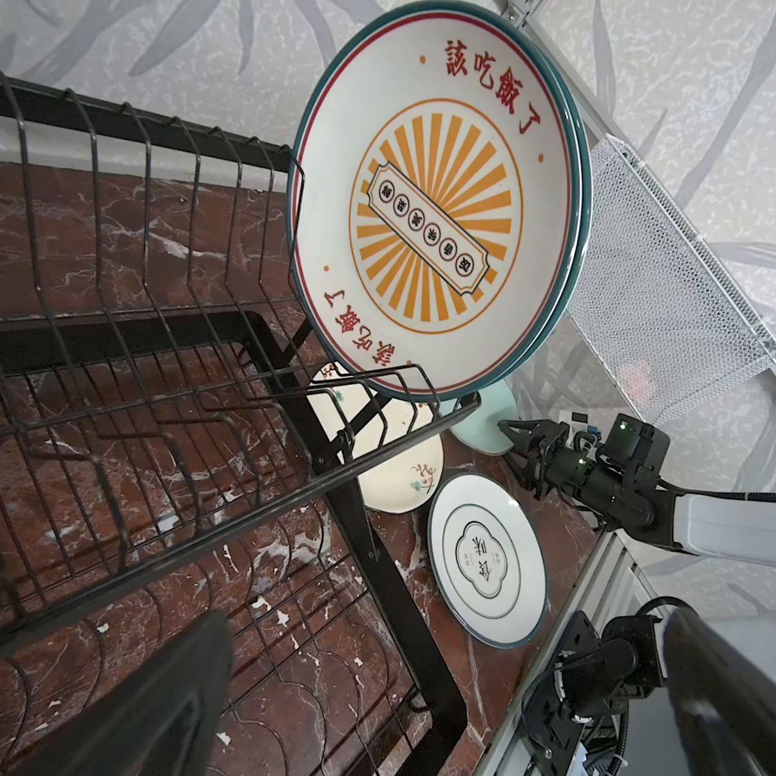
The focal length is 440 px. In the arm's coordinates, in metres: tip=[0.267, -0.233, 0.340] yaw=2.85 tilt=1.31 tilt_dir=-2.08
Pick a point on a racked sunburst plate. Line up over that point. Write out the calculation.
Racked sunburst plate: at (434, 195)
Going straight down, the gripper lands at: (132, 762)
Gap right in the picture: about 0.001 m
Gap up in the picture: about 0.227 m
Picture right, in the arm's axes = (cos(yaw), sin(yaw)) = (cos(2.85), sin(2.85)) = (-0.958, 0.287)
Picture up, in the arm's axes = (-sin(yaw), cos(yaw)) = (-0.287, -0.958)
Move = gap right * picture right + gap up * picture up = 0.001 * (-0.958, 0.287) + 0.227 * (-0.287, -0.958) = (-0.066, -0.217) m
Goal = tip + move = (0.267, -0.233) + (-0.066, -0.217) = (0.201, -0.450) m
Distance to move = sqrt((-0.066)^2 + (-0.217)^2) = 0.227 m
Lined up before the move (within 0.02 m)? 0.227 >= 0.02, so no
